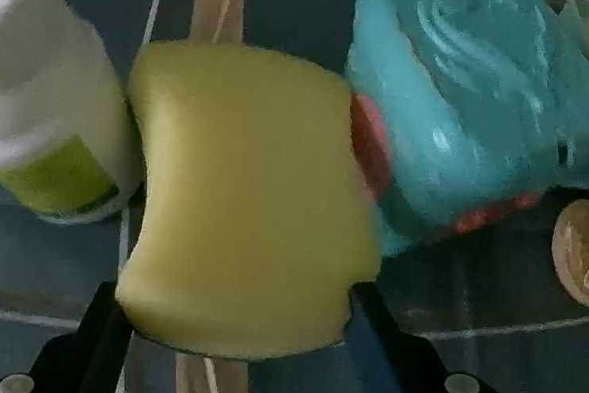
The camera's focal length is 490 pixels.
**Swinging the camera right or left: which one points it more at the white bottle at <14, 77>?**
left

**In the camera image, which way does the gripper travel when it goes straight from the white bottle at <14, 77> over to the yellow sponge at <248, 196>: left or right?**
right

**If you rotated this photo by 180 degrees, would the yellow sponge at <248, 196> be the higher of the two, compared with the white bottle at <14, 77>?**
yes

